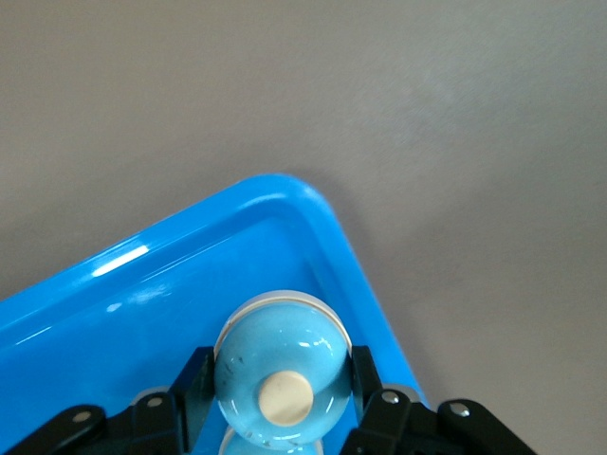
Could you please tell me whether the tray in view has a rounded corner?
Yes, it does.
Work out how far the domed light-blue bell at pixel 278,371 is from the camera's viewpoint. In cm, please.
That's 13.3 cm.
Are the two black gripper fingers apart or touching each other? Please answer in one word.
Apart
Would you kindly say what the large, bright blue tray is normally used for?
It is normally used for holding or carrying items.
